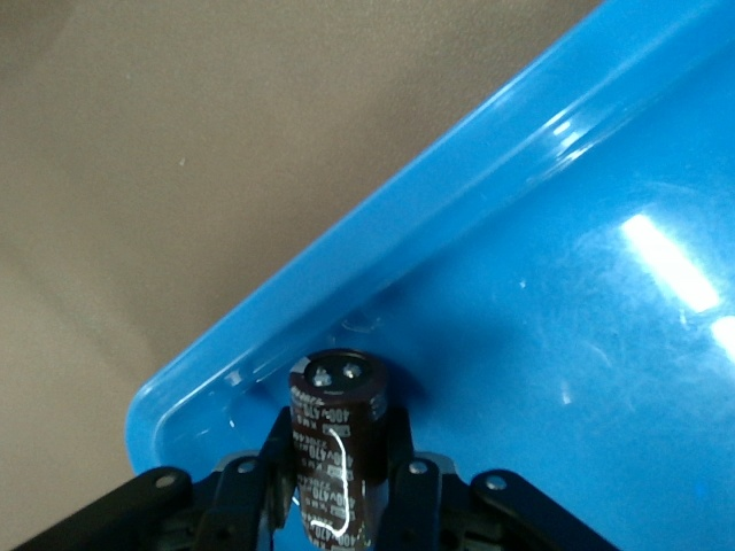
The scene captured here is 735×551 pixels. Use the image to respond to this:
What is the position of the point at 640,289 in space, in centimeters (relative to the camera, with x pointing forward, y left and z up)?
(12.3, -7.5, -0.3)

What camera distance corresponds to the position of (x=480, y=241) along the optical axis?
5.09 inches

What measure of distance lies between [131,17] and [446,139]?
0.376 feet

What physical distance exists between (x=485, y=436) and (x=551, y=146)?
9.5cm

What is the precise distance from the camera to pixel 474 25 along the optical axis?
0.384ft

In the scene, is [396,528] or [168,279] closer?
[396,528]

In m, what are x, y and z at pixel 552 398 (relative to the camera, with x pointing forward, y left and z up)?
(0.138, -0.057, -0.037)

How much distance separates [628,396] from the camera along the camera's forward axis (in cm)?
13.2

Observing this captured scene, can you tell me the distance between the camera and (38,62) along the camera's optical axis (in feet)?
0.50

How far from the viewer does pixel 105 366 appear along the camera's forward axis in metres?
0.19

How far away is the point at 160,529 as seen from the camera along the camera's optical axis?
0.341 ft

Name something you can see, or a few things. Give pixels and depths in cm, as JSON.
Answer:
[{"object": "dark-brown electrolytic capacitor", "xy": [333, 402], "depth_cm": 12.2}]

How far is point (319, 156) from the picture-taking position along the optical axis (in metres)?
0.14

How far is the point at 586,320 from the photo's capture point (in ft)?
0.42

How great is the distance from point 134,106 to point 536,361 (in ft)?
0.51

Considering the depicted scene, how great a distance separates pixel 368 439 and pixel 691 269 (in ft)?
0.33

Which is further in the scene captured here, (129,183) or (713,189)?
(129,183)

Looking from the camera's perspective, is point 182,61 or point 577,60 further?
point 182,61
